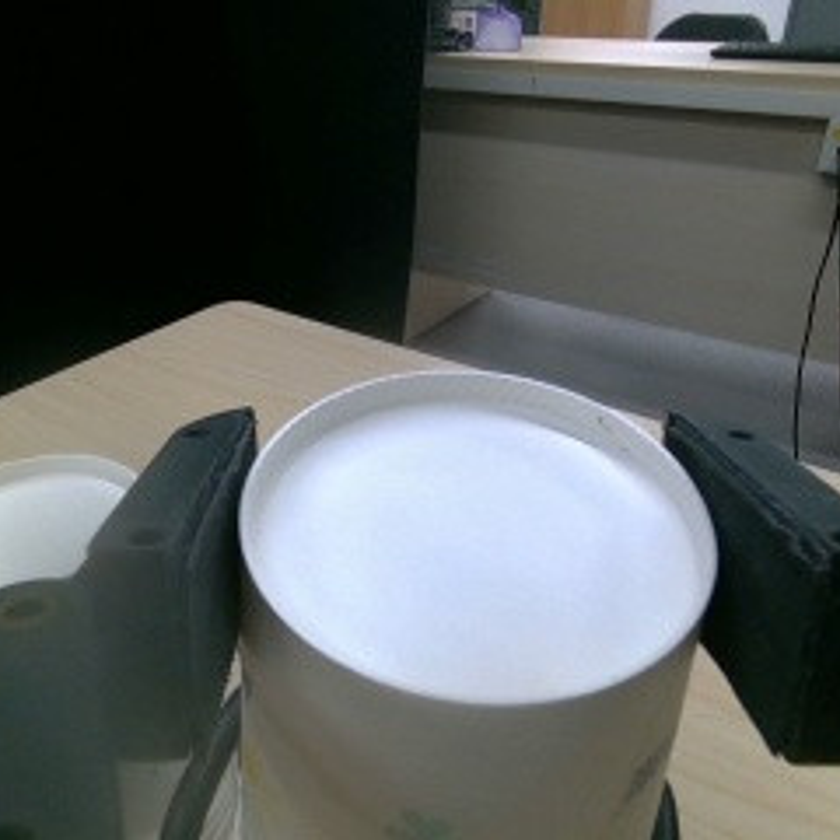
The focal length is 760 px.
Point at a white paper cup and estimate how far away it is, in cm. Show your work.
Pixel: (481, 544)
Endpoints: (246, 605), (705, 605)
Size in the image = 705 - 246 = 459 px
Actual size: about 4.6 cm
Depth = focal length * actual size / size in the image = 760 * 4.6 / 459 = 7.6 cm
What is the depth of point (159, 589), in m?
0.07
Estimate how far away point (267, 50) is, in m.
1.24
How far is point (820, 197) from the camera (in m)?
1.27
